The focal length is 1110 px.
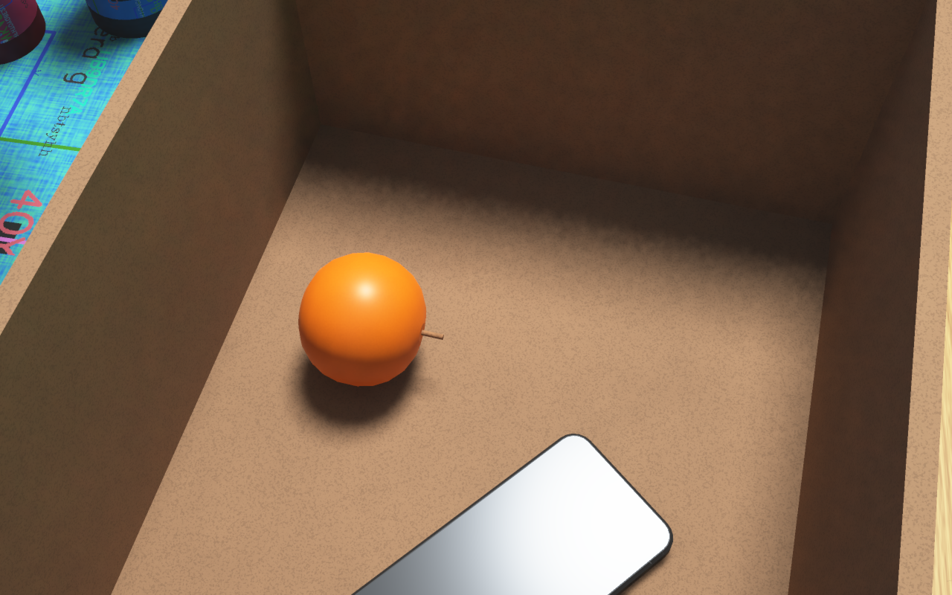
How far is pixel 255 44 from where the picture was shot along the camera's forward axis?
0.508 meters

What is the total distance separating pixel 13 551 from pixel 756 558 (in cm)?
30.1

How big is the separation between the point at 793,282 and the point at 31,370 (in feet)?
1.184

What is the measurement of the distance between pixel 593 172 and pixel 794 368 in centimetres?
14.9

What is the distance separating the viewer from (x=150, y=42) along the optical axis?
425 millimetres

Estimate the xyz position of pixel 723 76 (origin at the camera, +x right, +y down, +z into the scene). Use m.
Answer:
(0.114, -0.102, 0.512)

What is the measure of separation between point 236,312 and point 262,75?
11.8 cm

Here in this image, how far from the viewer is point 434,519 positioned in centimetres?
49.6

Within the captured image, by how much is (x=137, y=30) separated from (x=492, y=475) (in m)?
0.353

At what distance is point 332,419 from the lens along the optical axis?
0.523m

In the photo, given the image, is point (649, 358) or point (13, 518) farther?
point (649, 358)

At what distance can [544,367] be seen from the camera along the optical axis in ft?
1.757

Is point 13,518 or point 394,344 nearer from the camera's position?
point 13,518

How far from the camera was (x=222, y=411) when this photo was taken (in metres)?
0.526

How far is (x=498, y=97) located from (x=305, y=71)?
10.3 cm

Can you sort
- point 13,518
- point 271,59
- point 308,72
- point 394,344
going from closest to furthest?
point 13,518, point 394,344, point 271,59, point 308,72

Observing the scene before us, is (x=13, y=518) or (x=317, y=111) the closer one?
(x=13, y=518)

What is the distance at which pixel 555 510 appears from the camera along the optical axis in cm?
48.8

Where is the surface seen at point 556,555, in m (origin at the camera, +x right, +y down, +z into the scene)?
(0.035, 0.111, 0.477)

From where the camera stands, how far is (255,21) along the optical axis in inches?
19.76

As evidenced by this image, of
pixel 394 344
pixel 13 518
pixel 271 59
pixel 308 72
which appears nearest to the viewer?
pixel 13 518

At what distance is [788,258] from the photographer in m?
0.567

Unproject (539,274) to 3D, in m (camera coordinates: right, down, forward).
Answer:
(0.032, -0.012, 0.565)
